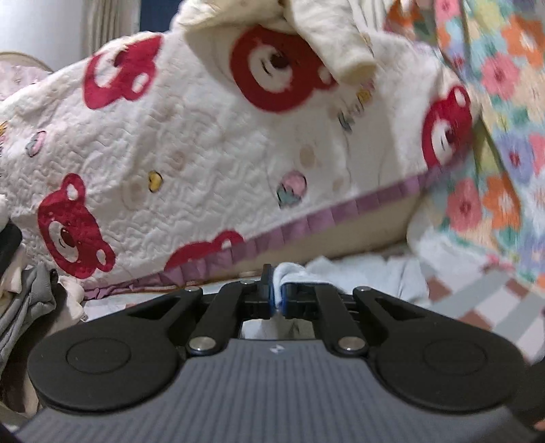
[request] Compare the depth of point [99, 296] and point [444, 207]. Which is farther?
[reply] point [444, 207]
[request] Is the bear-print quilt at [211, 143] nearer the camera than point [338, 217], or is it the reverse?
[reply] the bear-print quilt at [211, 143]
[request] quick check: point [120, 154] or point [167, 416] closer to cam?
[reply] point [167, 416]
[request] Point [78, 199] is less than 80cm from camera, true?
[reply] yes
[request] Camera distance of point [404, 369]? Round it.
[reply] about 5cm
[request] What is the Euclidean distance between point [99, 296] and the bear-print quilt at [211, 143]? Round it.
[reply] about 46cm
